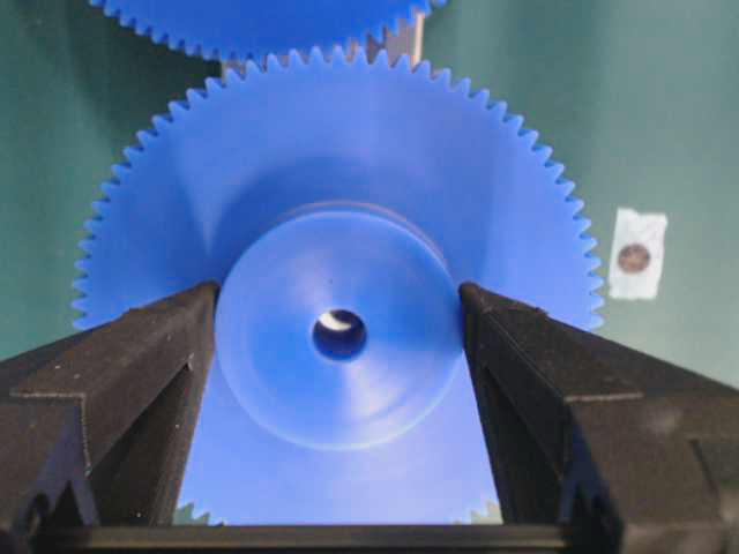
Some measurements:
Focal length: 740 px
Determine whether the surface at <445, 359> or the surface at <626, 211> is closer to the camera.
the surface at <445, 359>

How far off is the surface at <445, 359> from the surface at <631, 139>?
0.129 meters

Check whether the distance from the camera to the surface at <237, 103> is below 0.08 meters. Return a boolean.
false

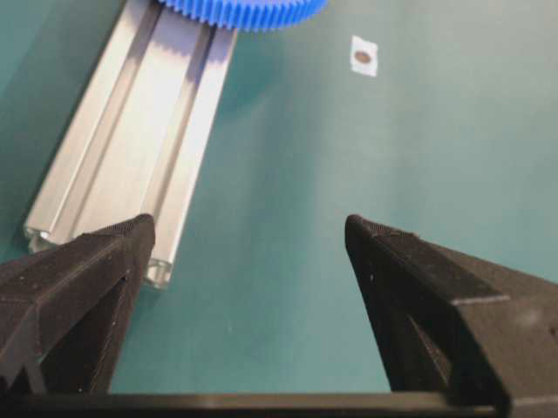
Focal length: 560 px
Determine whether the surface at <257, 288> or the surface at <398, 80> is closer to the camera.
the surface at <257, 288>

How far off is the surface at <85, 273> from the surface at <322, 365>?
0.140 meters

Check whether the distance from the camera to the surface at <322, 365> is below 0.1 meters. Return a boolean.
false

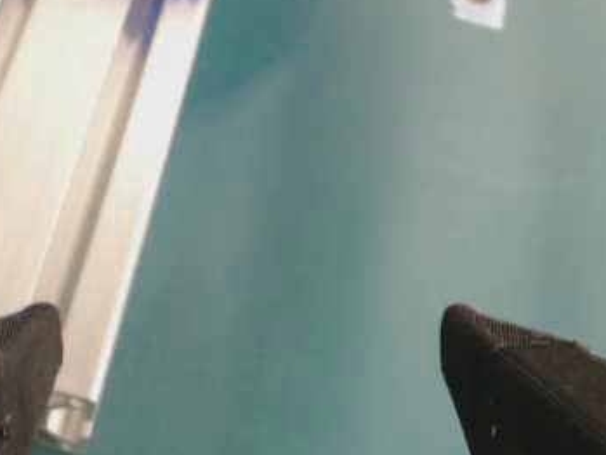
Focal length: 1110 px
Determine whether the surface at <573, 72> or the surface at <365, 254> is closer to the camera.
the surface at <365, 254>

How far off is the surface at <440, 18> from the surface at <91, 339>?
0.172 meters

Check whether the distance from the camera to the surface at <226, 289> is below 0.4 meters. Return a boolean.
true

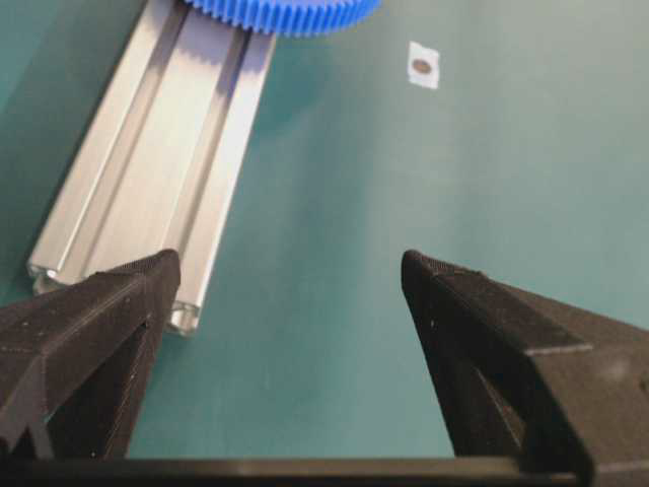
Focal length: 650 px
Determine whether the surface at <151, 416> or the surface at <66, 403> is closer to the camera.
the surface at <66, 403>

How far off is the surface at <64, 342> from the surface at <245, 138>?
0.187 meters

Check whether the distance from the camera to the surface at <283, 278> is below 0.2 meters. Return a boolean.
false

